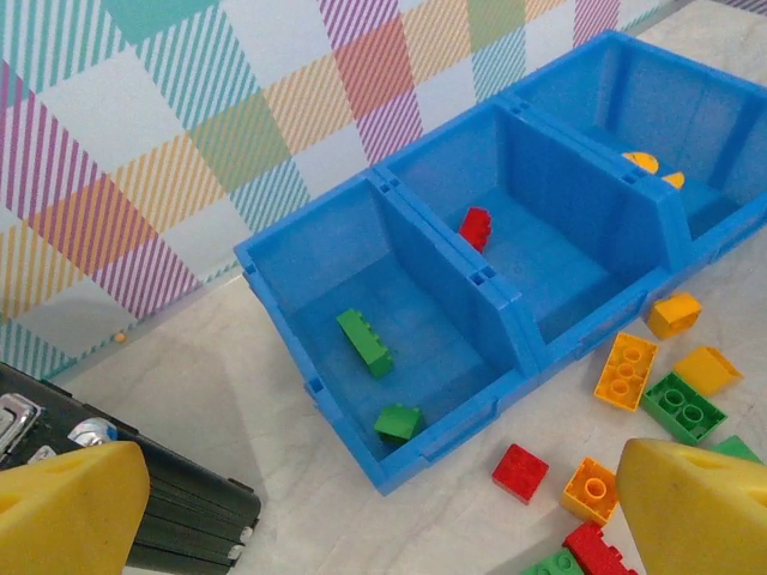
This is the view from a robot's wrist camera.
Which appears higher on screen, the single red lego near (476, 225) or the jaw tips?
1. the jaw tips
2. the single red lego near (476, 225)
2

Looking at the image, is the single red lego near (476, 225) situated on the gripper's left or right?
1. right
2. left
1

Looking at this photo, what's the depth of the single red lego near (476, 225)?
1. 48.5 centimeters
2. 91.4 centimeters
1

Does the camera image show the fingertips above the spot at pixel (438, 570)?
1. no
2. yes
2

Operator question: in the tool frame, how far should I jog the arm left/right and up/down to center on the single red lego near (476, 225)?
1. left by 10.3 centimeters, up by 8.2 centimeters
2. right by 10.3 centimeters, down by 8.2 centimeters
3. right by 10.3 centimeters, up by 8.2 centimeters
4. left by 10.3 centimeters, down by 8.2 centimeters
2

